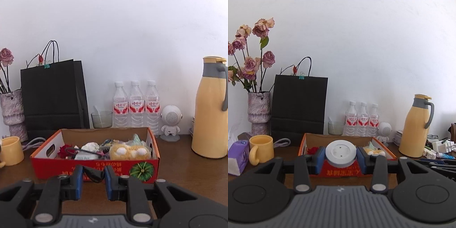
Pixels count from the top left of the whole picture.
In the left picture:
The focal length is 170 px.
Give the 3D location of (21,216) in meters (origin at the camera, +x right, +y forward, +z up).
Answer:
(-0.034, 0.047, -0.038)

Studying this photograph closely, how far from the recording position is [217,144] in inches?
17.41

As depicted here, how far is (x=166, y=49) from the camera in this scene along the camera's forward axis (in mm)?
611

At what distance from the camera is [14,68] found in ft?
2.272

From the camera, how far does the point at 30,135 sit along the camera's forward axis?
63.8 cm

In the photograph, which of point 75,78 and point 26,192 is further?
point 75,78

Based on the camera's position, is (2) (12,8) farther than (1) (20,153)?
Yes

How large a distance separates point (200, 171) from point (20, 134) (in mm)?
719

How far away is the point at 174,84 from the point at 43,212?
0.668 meters

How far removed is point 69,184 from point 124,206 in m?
0.265

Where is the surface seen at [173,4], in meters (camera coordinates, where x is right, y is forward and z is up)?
(0.264, 0.557, 0.459)

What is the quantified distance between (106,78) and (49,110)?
260 mm

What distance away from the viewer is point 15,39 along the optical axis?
657mm

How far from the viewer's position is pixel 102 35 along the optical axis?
625 millimetres

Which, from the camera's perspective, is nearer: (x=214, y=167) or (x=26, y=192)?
(x=26, y=192)

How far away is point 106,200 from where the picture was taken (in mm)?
325

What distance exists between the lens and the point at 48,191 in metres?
0.070
